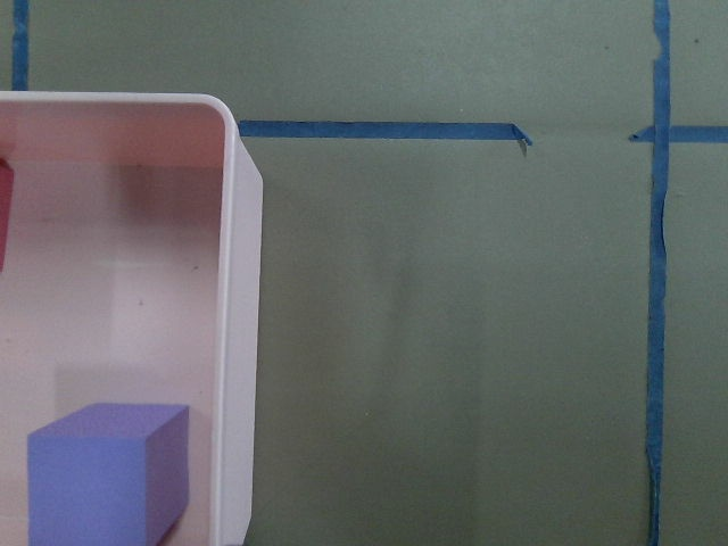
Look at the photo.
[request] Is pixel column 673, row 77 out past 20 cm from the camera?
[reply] Yes
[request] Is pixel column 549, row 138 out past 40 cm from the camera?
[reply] No
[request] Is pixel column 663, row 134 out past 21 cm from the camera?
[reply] Yes
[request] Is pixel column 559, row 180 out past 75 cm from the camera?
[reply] No
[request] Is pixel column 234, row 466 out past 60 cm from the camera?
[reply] No
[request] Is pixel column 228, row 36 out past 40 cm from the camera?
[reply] No
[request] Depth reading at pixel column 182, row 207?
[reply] 32.4 cm
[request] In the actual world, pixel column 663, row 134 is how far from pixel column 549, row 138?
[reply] 7.0 cm
